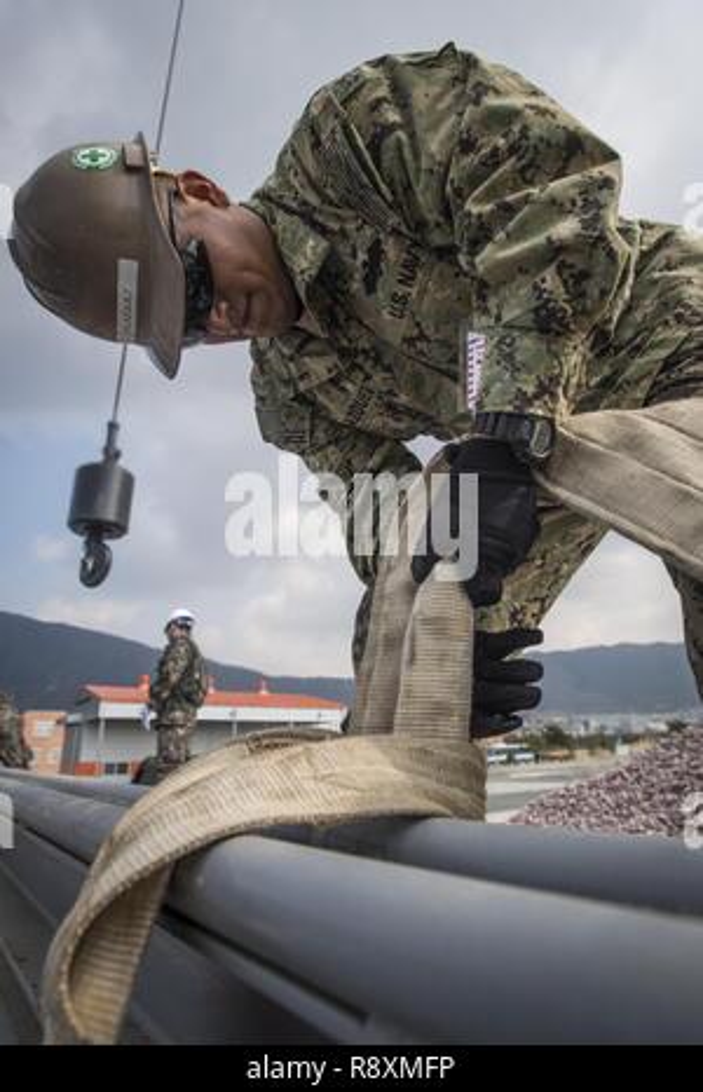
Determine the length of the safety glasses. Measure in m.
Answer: around 0.18 m
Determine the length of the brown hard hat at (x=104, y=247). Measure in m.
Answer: around 0.30 m
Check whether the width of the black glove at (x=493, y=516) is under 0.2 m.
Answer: yes
